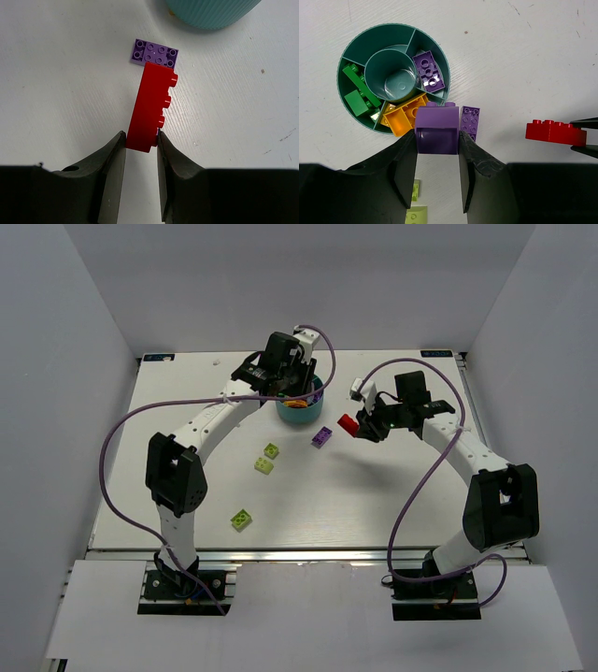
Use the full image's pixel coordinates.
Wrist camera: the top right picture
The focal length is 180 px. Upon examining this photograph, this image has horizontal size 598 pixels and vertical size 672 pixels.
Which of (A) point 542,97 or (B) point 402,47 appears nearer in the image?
(B) point 402,47

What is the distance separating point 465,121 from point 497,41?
16.7 centimetres

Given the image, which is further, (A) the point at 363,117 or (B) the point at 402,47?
(B) the point at 402,47

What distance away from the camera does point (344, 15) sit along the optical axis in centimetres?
32.9

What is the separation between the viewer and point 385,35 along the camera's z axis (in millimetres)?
269

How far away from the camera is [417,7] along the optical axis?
1.114 ft

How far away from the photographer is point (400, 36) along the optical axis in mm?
277

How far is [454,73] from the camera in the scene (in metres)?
0.34

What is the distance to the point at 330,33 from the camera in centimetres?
32.7

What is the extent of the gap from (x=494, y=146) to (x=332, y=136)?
0.974 feet

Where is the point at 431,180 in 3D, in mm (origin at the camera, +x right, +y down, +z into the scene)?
(-26, 123, 339)

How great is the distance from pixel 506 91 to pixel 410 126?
8.54 inches

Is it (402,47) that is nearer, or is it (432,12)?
(402,47)

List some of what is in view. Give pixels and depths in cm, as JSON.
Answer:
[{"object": "bowl", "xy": [378, 40], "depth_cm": 27.2}, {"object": "orange brick", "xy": [404, 114], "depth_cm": 21.5}, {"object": "purple brick", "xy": [437, 128], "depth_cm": 14.4}]

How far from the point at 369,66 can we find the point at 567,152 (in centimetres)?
38.8

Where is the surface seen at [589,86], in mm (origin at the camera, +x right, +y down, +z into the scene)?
(291, -56, 366)

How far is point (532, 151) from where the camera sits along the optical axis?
1.165 ft

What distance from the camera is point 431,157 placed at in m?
0.34
